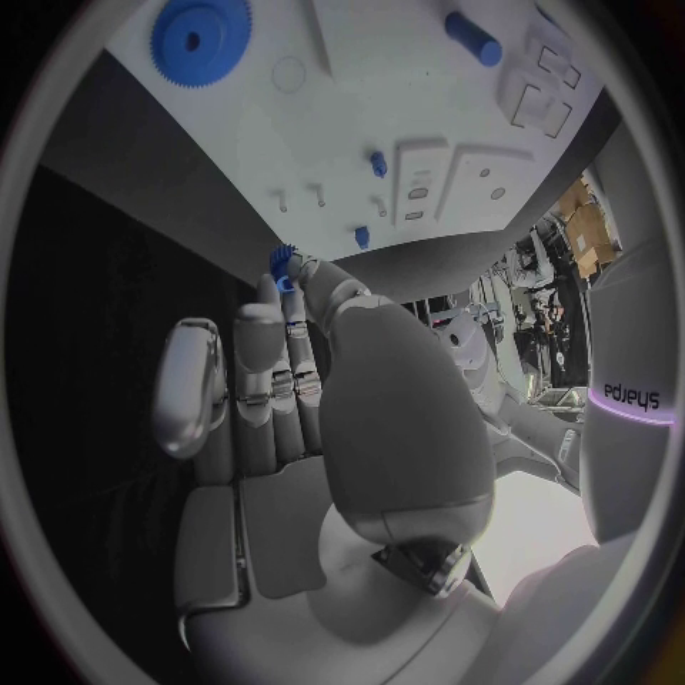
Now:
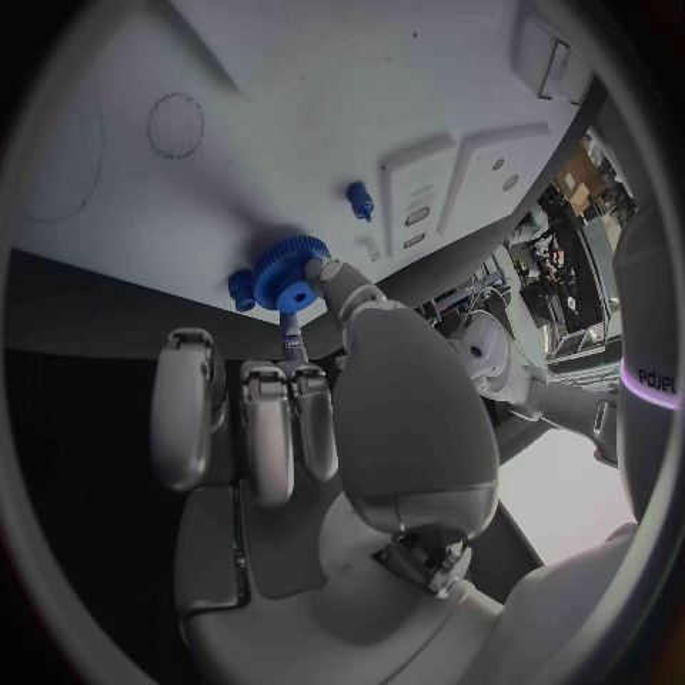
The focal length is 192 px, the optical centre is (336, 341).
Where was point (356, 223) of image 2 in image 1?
[373, 179]
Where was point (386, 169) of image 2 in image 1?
[399, 149]
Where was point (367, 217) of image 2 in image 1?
[381, 175]
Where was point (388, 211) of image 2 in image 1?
[397, 182]
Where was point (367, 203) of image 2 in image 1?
[383, 165]
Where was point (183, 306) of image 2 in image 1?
[232, 199]
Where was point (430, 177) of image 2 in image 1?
[429, 165]
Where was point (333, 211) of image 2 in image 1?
[359, 167]
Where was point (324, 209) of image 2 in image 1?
[354, 163]
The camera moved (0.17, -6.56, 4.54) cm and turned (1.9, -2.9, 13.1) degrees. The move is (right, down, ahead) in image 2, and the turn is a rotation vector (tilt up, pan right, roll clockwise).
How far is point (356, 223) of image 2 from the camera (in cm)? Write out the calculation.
In image 1: (373, 179)
Lens distortion: too large to triangulate
Depth by eye ≈ 14.0 cm
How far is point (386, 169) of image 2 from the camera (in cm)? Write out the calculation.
In image 1: (399, 149)
Lens distortion: too large to triangulate
Depth by eye ≈ 9.7 cm
